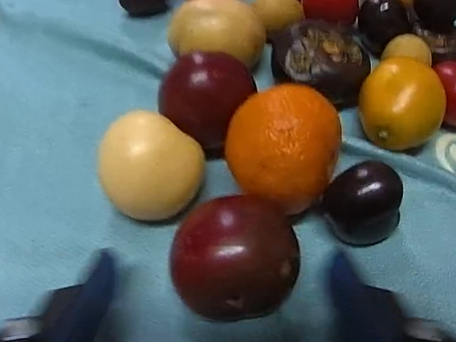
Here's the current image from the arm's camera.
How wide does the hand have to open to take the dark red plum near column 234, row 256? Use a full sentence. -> The dark red plum near column 234, row 256 has a width of 3.7 cm.
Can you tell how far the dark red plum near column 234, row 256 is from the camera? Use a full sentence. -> The camera sees the dark red plum near column 234, row 256 at a depth of 10.0 cm.
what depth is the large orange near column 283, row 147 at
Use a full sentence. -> The camera is separated from the large orange near column 283, row 147 by 11.8 cm.
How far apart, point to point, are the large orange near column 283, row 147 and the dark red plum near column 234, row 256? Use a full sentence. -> The segment joining the large orange near column 283, row 147 and the dark red plum near column 234, row 256 has a length of 3.8 cm.
